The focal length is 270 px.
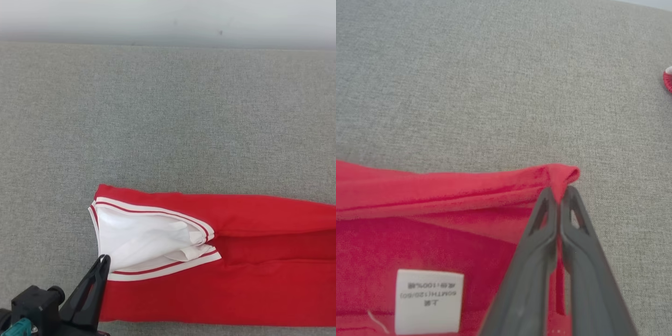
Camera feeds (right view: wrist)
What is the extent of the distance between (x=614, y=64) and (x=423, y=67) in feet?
0.51

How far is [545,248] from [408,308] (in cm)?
8.2

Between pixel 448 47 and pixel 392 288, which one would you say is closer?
pixel 392 288

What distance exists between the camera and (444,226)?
149 millimetres

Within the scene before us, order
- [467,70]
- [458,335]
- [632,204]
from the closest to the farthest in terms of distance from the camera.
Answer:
1. [458,335]
2. [632,204]
3. [467,70]

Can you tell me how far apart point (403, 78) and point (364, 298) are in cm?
14.1

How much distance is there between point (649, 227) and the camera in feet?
0.49

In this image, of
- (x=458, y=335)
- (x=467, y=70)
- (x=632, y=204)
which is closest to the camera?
(x=458, y=335)

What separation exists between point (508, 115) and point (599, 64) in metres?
0.10

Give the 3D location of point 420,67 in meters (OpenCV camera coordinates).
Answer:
(-0.058, -0.072, 0.215)

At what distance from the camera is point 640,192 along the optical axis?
0.534 ft

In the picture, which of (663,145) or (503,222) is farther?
(663,145)

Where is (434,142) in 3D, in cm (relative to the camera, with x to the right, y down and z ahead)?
(-4.1, -1.5, 18.0)

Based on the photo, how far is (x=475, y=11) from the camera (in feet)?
0.86

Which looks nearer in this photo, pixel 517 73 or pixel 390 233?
pixel 390 233

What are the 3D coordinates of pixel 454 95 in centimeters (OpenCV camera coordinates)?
(-3.2, -5.0, 20.1)

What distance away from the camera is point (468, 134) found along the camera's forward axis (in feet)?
0.60

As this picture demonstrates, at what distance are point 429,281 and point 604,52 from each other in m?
0.23

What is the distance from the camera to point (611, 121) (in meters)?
0.19

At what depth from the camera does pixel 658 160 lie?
175 millimetres

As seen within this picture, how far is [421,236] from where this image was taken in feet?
0.49

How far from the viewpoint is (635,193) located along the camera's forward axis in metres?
0.16

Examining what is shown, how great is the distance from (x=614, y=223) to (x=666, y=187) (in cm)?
5.0
